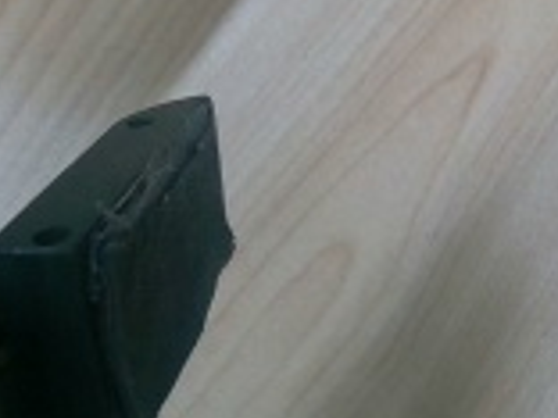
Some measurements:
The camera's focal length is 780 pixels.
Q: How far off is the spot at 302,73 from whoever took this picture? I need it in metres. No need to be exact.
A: Roughly 0.16 m from the viewpoint.
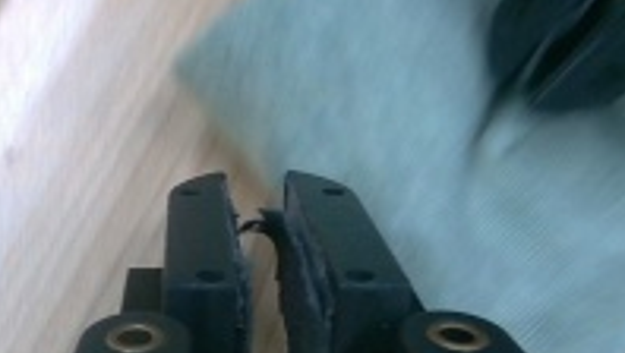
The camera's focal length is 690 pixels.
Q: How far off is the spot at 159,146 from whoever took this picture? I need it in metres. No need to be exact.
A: Roughly 0.12 m from the viewpoint.
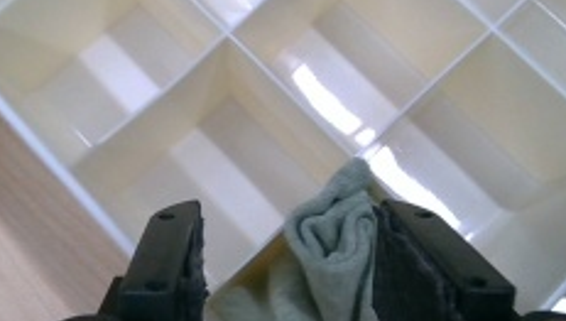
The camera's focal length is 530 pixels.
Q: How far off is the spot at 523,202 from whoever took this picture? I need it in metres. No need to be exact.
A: Roughly 0.21 m from the viewpoint.
